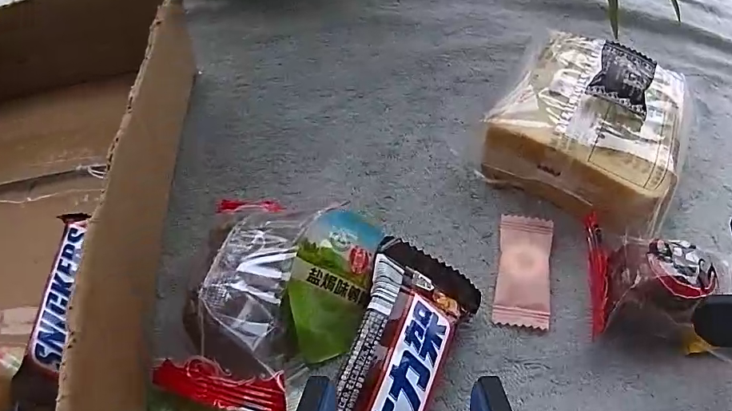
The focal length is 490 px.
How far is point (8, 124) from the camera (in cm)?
20.1
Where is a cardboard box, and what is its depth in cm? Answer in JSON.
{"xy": [51, 106], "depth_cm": 20.9}
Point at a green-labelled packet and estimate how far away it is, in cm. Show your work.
Location: (331, 275)
Edges: (309, 364), (347, 210)
Span in pixels = sqrt((347 - 309)^2 + (364 - 210)^2) = 159 px
Real span ≈ 5.4 cm
Distance from the camera = focal length * real span / span in pixels = 490 * 5.4 / 159 = 16.6 cm
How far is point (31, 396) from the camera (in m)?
0.13
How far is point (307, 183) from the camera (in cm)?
20.1
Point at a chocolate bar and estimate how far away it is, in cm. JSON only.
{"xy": [419, 300], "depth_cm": 15.8}
